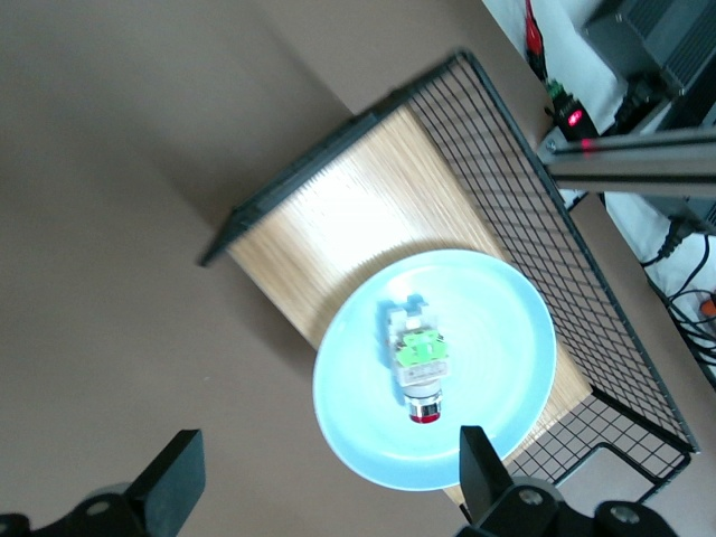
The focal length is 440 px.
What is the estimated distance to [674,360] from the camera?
1.926 feet

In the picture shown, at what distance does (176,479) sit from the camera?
0.126m

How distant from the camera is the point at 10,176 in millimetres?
379

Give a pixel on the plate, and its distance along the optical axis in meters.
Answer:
(492, 337), 0.333 meters

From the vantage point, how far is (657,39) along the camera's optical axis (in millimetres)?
428

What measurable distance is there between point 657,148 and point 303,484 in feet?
1.625

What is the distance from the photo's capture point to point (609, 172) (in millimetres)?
396

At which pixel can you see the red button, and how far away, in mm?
(420, 363), 292 mm

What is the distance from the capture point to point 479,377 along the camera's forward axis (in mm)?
341

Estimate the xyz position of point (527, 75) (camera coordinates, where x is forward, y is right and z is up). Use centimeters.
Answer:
(45.8, 17.7, 21.0)

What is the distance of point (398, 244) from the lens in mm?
302

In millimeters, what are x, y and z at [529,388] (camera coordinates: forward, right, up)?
(341, 133, -91)

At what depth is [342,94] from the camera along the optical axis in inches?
16.67

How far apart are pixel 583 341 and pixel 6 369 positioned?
536 millimetres

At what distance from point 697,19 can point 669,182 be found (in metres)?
0.224

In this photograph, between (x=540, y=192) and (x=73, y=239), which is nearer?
(x=540, y=192)

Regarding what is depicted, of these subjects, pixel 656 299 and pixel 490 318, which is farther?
pixel 656 299

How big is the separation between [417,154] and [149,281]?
29.3 cm
